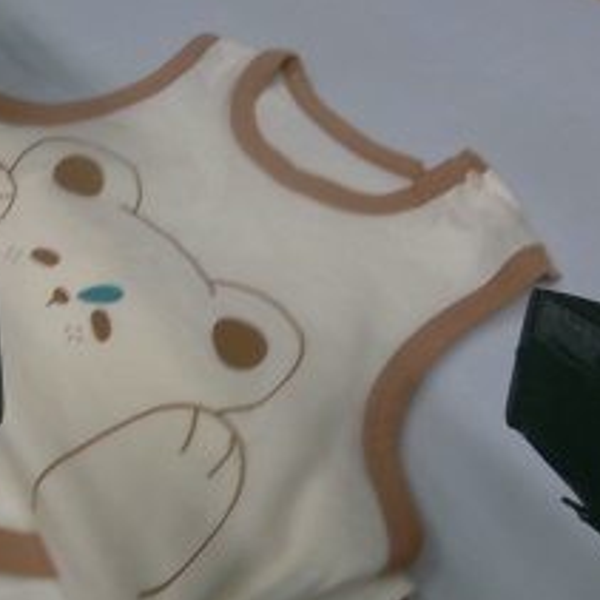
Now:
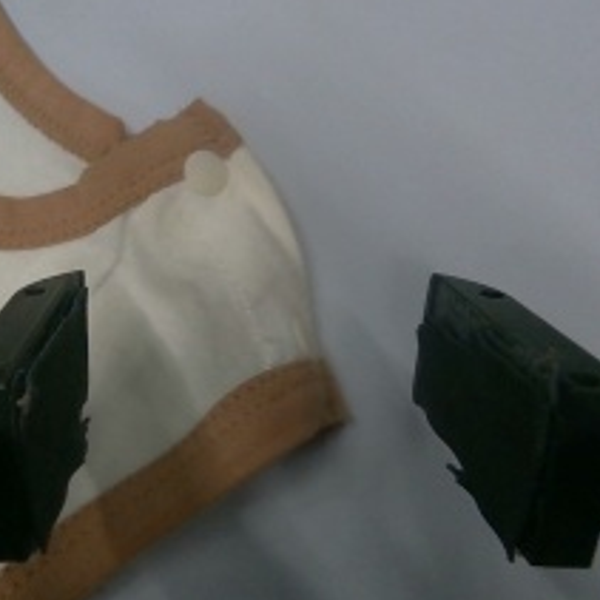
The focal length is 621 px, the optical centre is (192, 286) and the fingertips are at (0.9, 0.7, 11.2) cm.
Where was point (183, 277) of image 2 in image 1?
[474, 221]
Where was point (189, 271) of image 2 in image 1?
[476, 219]
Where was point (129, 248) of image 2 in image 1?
[443, 211]
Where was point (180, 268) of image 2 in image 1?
[472, 218]
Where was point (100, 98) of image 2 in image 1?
[405, 151]
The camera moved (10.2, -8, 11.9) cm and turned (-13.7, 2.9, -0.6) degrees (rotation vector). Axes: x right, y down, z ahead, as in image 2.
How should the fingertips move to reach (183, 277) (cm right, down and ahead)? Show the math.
Same point in image 1: (474, 221)
Lens distortion: small
Corrected for the turn = (474, 221) rotated by (13.7, -2.9, 0.6) degrees = (452, 70)
Shift in x = 452 - 183 = 269 px
Pixels from centre = 452 - 192 = 260 px
Depth = (focal length * move right - pixels from centre * move ahead) / shift = (621 * 10.2 - 260 * 11.9) / 269 = (6334.2 - 3094) / 269 = 3240.2 / 269 = 12.0 cm
Right of the camera = (x - centre x) * depth / focal length = (183 - 192) * 12.0 / 621 = -0.2 cm
Down from the camera = (y - centre y) * depth / focal length = (277 - 286) * 12.0 / 621 = -0.2 cm
Offset = (right, down, depth) - fingertips = (-0.2, -0.2, 12.0) - (0.9, 0.7, 11.2) = (-1.1, -0.9, 0.8) cm
Between the fingers? maybe
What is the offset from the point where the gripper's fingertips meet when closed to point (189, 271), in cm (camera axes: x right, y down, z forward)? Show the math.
Same point in image 1: (476, 219)
Lens distortion: small
Corrected for the turn = (476, 219) rotated by (13.7, -2.9, 0.6) degrees = (455, 68)
Shift in x = 455 - 189 = 266 px
Pixels from centre = 455 - 192 = 263 px
Depth = (focal length * move right - pixels from centre * move ahead) / shift = (621 * 10.2 - 263 * 11.9) / 266 = (6334.2 - 3129.7) / 266 = 3204.5 / 266 = 12.0 cm
Right of the camera = (x - centre x) * depth / focal length = (189 - 192) * 12.0 / 621 = -0.1 cm
Down from the camera = (y - centre y) * depth / focal length = (271 - 286) * 12.0 / 621 = -0.3 cm
Offset = (right, down, depth) - fingertips = (-0.1, -0.3, 12.0) - (0.9, 0.7, 11.2) = (-1.0, -1.0, 0.8) cm
Between the fingers? maybe
